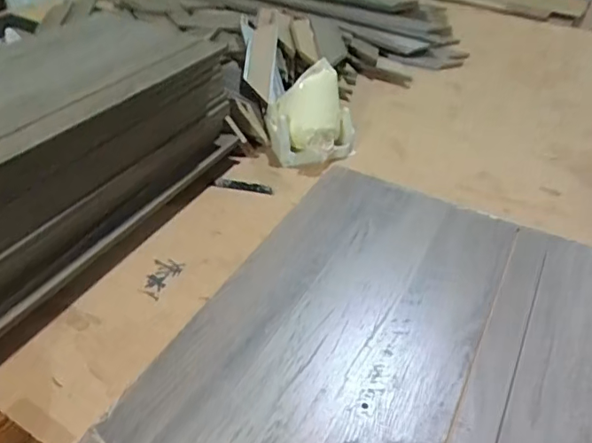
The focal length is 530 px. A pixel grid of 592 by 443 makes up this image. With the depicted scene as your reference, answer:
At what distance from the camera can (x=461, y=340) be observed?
46.9 centimetres

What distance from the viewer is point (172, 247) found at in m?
0.57

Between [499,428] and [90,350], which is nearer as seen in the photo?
[499,428]

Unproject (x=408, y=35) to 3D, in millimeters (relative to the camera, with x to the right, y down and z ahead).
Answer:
(214, -354, 1002)

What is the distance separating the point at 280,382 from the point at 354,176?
313 mm

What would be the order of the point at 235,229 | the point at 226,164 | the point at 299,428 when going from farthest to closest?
the point at 226,164, the point at 235,229, the point at 299,428

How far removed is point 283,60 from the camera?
823 millimetres

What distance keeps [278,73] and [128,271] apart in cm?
39.1

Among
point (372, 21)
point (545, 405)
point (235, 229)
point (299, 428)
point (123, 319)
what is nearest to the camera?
point (299, 428)

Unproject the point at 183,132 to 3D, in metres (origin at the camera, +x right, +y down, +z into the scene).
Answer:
(-0.129, -0.101, 0.599)

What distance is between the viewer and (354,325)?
476mm

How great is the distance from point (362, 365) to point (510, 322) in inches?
6.44

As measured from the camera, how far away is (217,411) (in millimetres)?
411

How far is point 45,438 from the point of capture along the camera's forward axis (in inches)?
16.05

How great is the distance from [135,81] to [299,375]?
32.6cm

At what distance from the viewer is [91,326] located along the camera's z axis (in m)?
0.49

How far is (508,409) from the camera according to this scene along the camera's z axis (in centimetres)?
43.0

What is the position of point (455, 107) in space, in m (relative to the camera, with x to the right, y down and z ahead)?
(0.273, -0.194, 0.898)

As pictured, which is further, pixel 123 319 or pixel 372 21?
pixel 372 21

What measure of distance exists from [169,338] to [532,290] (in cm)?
36.5

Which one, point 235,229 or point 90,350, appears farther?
point 235,229

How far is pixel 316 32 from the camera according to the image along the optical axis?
88.4cm

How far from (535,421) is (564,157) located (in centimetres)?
47.4
